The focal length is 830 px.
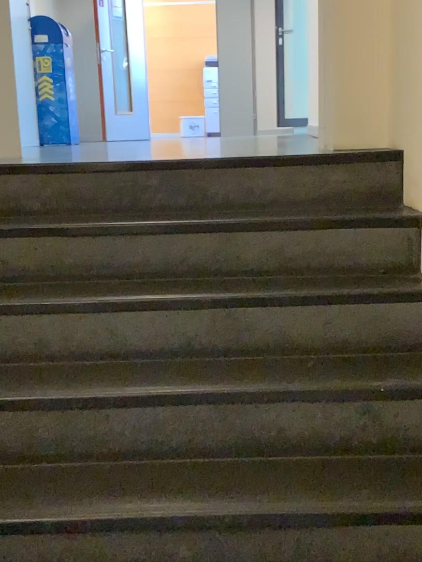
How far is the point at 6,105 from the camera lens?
326 centimetres

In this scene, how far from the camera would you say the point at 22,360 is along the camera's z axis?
2124 mm

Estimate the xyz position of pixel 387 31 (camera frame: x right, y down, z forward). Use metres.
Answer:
(0.60, -0.85, 2.81)

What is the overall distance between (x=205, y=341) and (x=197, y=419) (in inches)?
12.0

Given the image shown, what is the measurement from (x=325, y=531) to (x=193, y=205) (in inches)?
47.0

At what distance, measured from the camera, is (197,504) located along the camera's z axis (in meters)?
1.71

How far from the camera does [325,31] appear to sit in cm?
288

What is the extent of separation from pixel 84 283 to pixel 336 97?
45.8 inches

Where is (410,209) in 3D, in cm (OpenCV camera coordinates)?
(61, -22, 250)

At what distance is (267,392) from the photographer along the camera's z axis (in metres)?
1.93

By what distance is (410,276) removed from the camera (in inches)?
90.9

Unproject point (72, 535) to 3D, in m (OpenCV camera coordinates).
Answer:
(-0.28, 0.52, 1.71)

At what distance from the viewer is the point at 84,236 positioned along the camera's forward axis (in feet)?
8.05

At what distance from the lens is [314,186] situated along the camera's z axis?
102 inches

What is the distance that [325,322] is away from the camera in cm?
215

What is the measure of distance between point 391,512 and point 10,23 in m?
2.50
